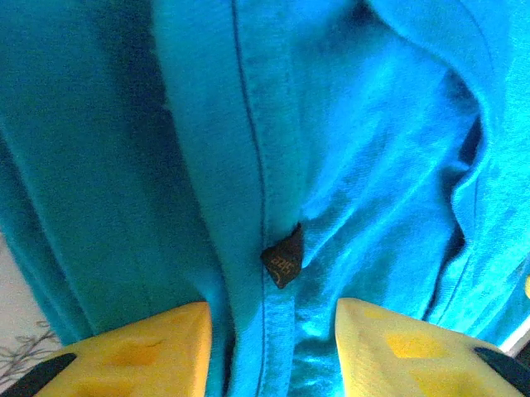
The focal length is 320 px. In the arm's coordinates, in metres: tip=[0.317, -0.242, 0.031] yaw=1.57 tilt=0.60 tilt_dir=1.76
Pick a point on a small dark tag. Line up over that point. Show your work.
Small dark tag: pixel (283, 259)
Spot straight below the gripper: (265, 309)
Gap right in the picture ≈ 0.003 m
Gap up in the picture ≈ 0.019 m
Picture right, in the arm's axes = (cos(yaw), sin(yaw)) = (cos(1.57), sin(1.57)) = (0.001, 1.000)
Picture up, in the arm's axes = (-sin(yaw), cos(yaw)) = (-1.000, 0.001)
Move = gap right × picture right + gap up × picture up = 0.003 × (0.001, 1.000) + 0.019 × (-1.000, 0.001) = (-0.019, 0.003) m
New position = tip + move = (0.317, -0.242) + (-0.019, 0.003) = (0.298, -0.239) m
Distance to move = √((-0.019)² + 0.003²) = 0.019 m
Lined up already (within 0.02 m)? 0.019 < 0.02, so yes
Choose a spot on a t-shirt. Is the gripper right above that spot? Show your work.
T-shirt: pixel (373, 165)
Spot straight below the gripper: (265, 309)
Gap right in the picture ≈ 0.036 m
Gap up in the picture ≈ 0.040 m
Picture right, in the arm's axes = (cos(yaw), sin(yaw)) = (cos(1.57), sin(1.57)) = (0.001, 1.000)
Picture up, in the arm's axes = (-sin(yaw), cos(yaw)) = (-1.000, 0.001)
Move = gap right × picture right + gap up × picture up = 0.036 × (0.001, 1.000) + 0.040 × (-1.000, 0.001) = (-0.040, 0.036) m
New position = tip + move = (0.317, -0.242) + (-0.040, 0.036) = (0.277, -0.206) m
Distance to move = √((-0.040)² + 0.036²) = 0.054 m
Lined up (within 0.02 m)? 0.054 ≥ 0.02, so no
